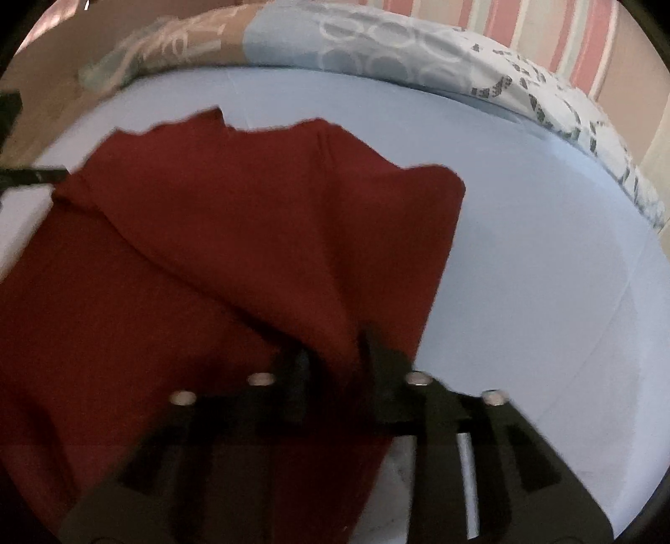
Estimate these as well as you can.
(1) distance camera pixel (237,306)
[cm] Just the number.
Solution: 12.3
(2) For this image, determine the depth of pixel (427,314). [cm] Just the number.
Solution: 13.4
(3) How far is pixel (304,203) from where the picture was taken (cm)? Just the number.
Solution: 15.7
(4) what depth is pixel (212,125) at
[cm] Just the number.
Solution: 24.1
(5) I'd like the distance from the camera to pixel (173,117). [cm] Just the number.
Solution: 28.7
